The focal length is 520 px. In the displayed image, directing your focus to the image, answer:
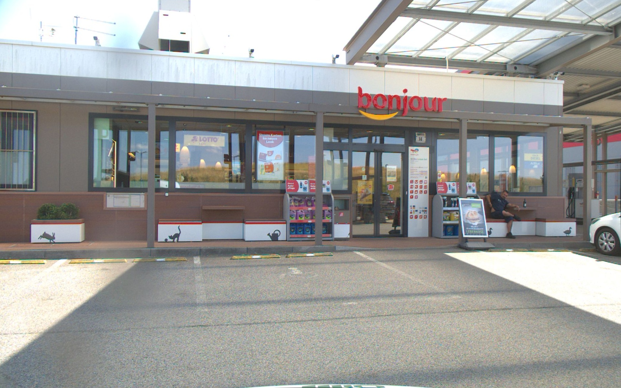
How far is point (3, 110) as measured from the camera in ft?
38.4

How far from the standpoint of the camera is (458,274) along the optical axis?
8984mm

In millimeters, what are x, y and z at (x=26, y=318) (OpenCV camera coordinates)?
(-3266, 1371, 5898)

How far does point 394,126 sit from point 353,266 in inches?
216

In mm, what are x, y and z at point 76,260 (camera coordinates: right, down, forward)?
(-4502, 1255, 9821)

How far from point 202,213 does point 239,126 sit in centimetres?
359

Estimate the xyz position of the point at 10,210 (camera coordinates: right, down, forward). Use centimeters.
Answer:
(-684, 42, 1170)

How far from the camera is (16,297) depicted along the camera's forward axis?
691cm

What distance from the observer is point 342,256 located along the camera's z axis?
10.9 metres

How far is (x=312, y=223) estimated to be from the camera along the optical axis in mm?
13117

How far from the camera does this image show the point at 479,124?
580 inches

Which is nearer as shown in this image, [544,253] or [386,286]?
[386,286]

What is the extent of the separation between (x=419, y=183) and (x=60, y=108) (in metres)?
9.12

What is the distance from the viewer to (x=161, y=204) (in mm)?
12542

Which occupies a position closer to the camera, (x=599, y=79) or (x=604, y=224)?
(x=604, y=224)

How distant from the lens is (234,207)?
1249 cm

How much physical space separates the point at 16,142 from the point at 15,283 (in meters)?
7.67

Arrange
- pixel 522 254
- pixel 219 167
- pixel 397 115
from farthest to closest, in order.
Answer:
pixel 219 167, pixel 397 115, pixel 522 254

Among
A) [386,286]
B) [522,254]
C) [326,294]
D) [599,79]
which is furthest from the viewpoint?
[599,79]

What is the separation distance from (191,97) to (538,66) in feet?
33.4

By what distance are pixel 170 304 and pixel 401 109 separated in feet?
24.8

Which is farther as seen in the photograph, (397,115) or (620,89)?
(620,89)

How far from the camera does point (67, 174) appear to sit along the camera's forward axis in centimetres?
1205
